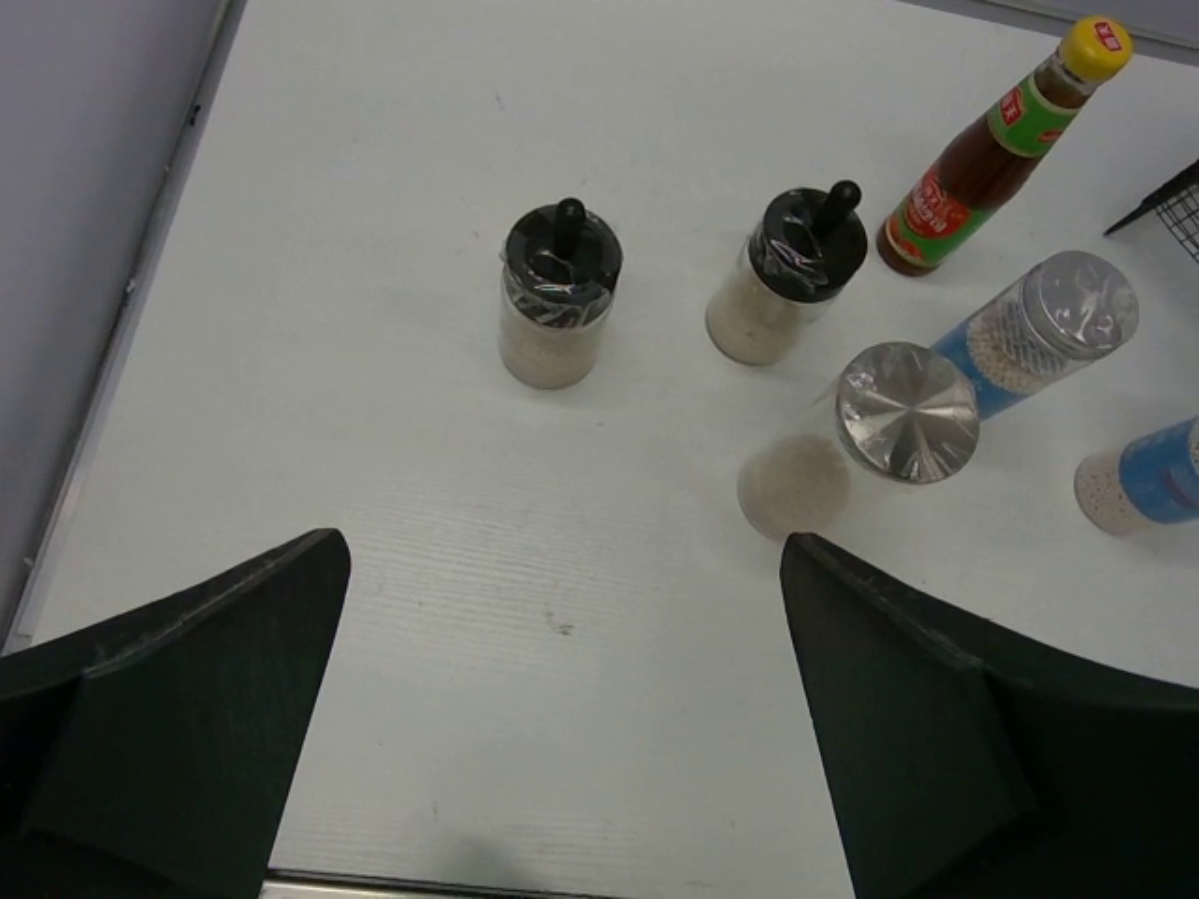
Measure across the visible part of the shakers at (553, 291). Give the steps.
Physical size: about 5.9 cm
Endpoints: (500, 279), (611, 306)
Apparent size = sqrt((611 - 500)^2 + (306 - 279)^2) = 114 px
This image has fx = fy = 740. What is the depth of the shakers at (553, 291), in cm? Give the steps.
Distance = focal length * physical size / apparent size = 740 * 5.9 / 114 = 38.3 cm
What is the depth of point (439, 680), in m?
0.407
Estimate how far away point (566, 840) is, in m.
0.391
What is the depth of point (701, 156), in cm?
53.8
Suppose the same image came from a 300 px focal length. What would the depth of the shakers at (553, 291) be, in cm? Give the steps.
Distance = focal length * physical size / apparent size = 300 * 5.9 / 114 = 15.5 cm
